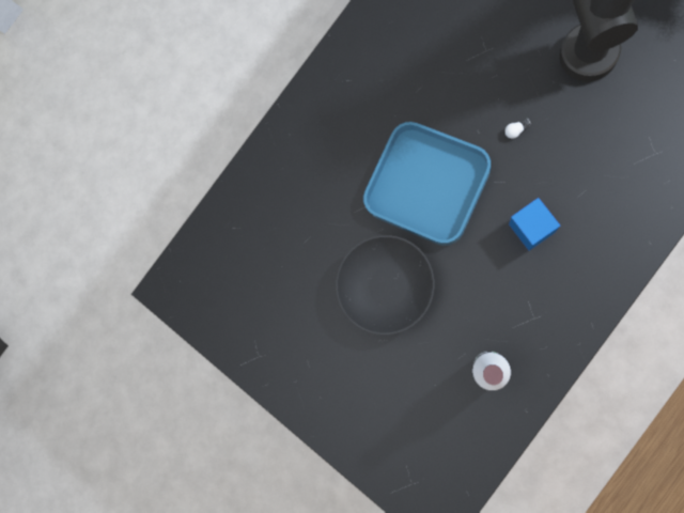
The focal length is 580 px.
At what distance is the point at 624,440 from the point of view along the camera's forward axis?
1.547 m

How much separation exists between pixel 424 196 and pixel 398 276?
0.550 ft

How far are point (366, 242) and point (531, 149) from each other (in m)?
0.370

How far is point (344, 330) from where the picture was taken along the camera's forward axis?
114.7 centimetres

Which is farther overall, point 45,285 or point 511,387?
point 45,285

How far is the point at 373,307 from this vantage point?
113.5 centimetres

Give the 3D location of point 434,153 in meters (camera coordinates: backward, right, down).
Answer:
(-1.153, 0.185, -0.206)

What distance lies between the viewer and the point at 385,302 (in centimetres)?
113.2

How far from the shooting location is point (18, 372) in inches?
78.45

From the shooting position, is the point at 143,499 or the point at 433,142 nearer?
the point at 433,142

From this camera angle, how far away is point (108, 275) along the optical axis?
1.969 metres

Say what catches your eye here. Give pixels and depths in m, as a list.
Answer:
- tray (428,183): 1.147 m
- bulb (516,128): 1.099 m
- box (533,223): 1.022 m
- bottle (491,371): 0.854 m

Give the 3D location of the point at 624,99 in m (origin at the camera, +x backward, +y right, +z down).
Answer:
(-1.086, 0.542, -0.300)

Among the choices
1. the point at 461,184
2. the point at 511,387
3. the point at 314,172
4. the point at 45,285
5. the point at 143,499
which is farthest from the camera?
the point at 45,285

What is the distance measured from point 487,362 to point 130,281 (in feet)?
4.556

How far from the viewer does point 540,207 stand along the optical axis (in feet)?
3.358

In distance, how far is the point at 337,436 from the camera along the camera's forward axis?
1.122 metres

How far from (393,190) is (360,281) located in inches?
7.62
